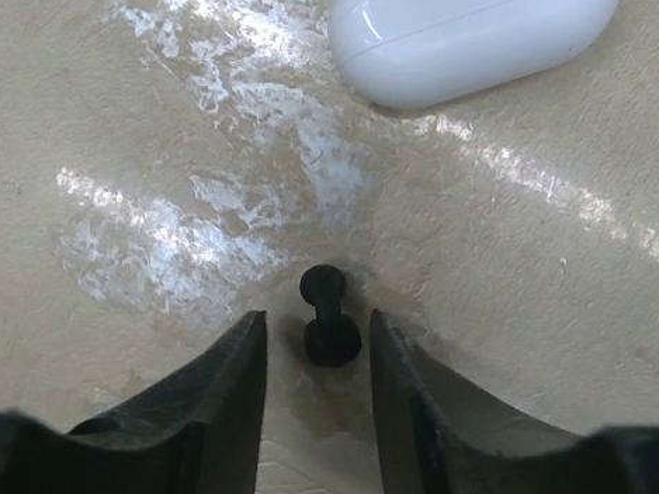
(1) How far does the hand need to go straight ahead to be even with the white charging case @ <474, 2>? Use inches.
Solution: I'd say 1.4 inches.
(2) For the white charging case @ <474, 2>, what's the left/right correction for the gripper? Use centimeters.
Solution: It comes to 3.4 centimeters to the right.
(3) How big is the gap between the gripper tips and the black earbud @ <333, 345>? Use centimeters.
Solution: I'd put it at 0.9 centimeters.
